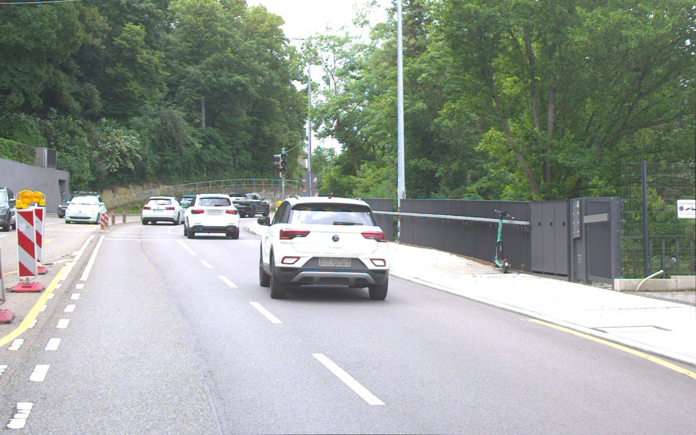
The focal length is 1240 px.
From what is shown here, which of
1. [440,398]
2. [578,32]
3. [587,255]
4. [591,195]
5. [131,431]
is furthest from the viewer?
[591,195]

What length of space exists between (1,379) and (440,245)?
77.7 feet

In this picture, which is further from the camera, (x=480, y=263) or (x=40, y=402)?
(x=480, y=263)

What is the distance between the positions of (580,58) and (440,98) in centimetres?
1939

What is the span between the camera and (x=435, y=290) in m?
21.5

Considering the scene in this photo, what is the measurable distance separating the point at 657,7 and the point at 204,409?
18.2 metres

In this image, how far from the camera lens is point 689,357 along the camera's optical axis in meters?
12.5

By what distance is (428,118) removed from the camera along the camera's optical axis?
1789 inches

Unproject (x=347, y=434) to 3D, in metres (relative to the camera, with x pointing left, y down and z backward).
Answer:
(-0.01, 1.43, -8.08)

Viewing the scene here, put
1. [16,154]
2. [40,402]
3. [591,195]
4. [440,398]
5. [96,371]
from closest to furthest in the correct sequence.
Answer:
[40,402], [440,398], [96,371], [591,195], [16,154]

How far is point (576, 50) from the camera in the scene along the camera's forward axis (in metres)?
25.2

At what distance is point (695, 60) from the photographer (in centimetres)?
2458

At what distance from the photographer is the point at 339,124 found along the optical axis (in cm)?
6260

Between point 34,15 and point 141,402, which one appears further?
point 34,15

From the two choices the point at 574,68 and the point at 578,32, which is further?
the point at 574,68

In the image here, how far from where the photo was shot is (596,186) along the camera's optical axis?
1048 inches

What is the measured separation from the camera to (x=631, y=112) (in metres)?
25.6

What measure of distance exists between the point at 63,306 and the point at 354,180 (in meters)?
56.9

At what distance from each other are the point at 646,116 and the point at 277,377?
57.0 feet

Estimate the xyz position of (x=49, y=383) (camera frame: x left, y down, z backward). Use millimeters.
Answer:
(2375, 1359, -9969)

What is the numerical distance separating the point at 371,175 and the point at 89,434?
5755 cm

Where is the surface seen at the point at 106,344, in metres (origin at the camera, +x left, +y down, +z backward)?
(2.44, 1.33, -12.65)

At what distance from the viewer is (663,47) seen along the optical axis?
2387 cm
